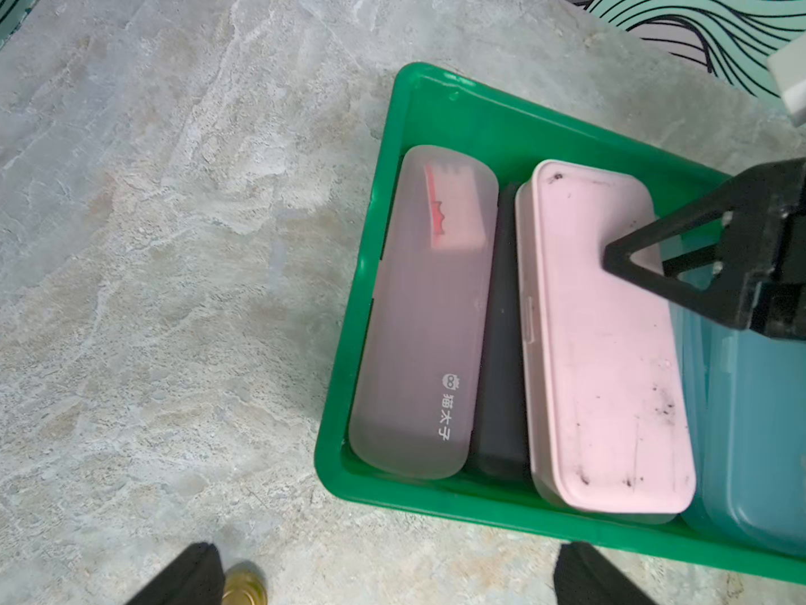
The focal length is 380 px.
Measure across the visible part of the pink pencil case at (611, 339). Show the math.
Real span ≈ 9.9 cm
Endpoints: (523, 349), (674, 333)
Apparent span = sqrt((674 - 523)^2 + (349 - 333)^2) = 152 px
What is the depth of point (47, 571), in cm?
19.3
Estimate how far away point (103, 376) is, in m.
0.22
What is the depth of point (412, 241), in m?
0.25
